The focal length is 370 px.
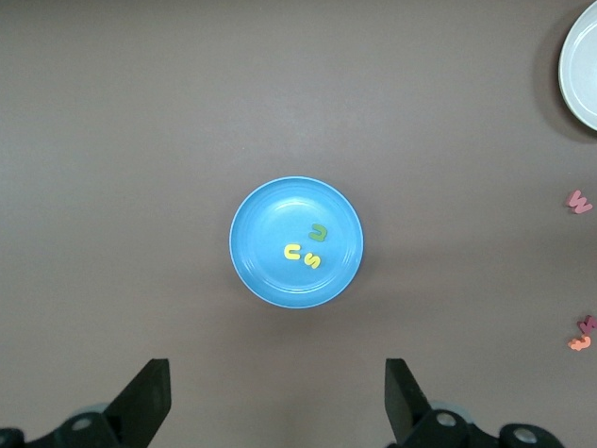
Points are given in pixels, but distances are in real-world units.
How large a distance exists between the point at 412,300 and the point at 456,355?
0.116 m

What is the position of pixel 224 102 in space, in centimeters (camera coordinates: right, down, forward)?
(-10.9, -18.0, 54.3)

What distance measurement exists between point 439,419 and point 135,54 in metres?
0.604

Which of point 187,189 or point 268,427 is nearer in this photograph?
point 187,189

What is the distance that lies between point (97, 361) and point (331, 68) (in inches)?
23.38

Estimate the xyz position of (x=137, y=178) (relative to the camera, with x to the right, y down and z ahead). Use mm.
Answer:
(-247, -69, 561)

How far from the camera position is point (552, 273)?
55.2 centimetres

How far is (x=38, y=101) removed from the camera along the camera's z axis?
1.815 ft

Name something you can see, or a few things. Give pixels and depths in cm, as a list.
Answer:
- beige plate (584, 69): 51.2 cm

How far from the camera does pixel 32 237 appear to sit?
57.7 centimetres

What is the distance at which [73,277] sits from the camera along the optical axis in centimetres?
58.2

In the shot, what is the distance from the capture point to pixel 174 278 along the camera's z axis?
57.6cm

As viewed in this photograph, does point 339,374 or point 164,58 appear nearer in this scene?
point 164,58

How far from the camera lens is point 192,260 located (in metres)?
0.572

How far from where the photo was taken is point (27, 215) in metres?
0.573

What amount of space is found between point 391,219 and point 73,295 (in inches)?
20.47

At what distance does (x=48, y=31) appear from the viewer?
541 mm
